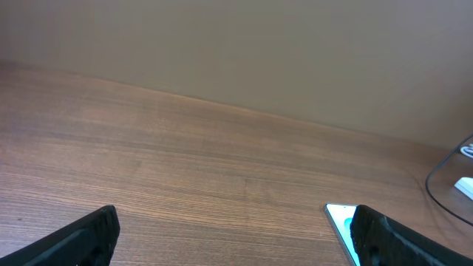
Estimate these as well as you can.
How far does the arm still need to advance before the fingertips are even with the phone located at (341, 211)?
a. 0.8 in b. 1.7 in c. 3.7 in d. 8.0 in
d
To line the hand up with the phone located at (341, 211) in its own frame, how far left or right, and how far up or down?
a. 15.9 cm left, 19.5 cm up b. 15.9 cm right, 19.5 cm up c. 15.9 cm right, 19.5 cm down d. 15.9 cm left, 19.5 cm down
c
